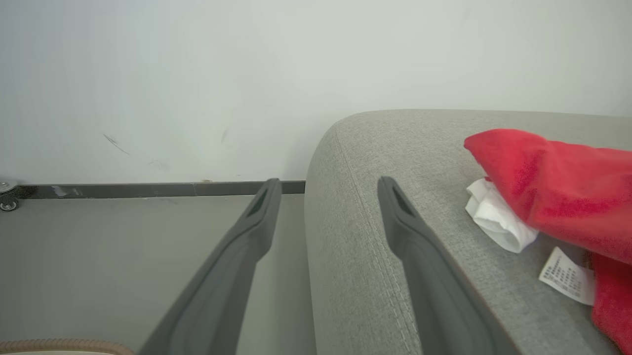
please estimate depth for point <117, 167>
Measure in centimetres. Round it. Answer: I'd say 66 centimetres.
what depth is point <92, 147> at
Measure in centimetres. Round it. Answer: Point <92, 147> sits about 61 centimetres away.
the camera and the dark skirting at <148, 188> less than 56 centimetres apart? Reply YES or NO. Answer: NO
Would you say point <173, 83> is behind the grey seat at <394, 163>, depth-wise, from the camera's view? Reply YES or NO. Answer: YES
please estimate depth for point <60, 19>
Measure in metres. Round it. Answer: 0.44 metres, roughly.
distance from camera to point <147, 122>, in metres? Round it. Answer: It's 0.59 metres away.
